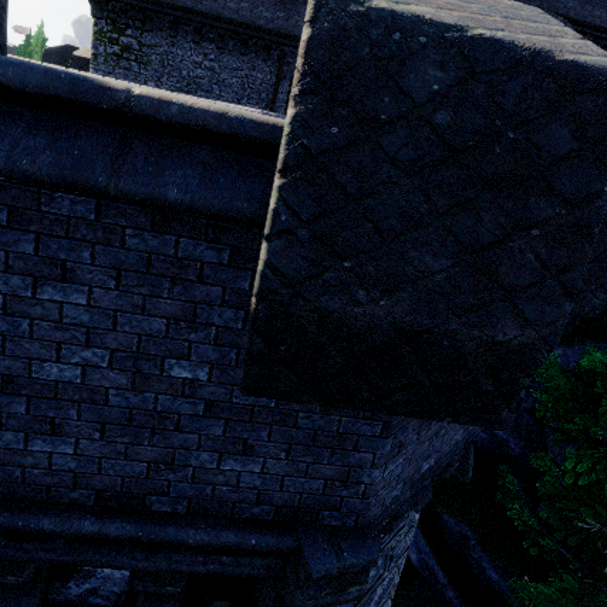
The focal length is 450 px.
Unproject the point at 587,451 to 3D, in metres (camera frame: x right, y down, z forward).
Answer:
(3.59, 1.83, 5.63)

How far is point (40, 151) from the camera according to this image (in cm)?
219

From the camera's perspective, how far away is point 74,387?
283cm

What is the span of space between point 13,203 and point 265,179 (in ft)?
4.15

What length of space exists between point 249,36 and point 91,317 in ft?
66.0

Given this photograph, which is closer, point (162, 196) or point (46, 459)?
point (162, 196)

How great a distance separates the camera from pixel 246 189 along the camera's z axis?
7.42ft

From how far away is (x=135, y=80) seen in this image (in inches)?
780

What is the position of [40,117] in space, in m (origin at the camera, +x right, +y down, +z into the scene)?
(-1.25, -0.90, 2.23)

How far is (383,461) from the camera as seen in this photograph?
311cm

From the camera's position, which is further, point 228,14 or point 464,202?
point 228,14

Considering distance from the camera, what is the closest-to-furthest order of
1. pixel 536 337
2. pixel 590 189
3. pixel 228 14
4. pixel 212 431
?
pixel 590 189, pixel 536 337, pixel 212 431, pixel 228 14

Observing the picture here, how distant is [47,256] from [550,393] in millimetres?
6052

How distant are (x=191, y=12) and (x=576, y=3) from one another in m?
18.8

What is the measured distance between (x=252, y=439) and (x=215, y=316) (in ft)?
2.80

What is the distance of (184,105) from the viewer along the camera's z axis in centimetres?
217

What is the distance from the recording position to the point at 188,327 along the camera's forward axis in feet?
8.84

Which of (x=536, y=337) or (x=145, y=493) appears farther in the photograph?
(x=145, y=493)

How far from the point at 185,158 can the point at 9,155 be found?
761 millimetres

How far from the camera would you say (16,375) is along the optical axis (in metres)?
2.80

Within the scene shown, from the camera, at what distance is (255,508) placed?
3.21 metres

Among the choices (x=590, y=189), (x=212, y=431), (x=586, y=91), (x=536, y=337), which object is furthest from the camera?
(x=212, y=431)

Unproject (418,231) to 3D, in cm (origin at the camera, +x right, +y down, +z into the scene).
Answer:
(46, -30, 176)
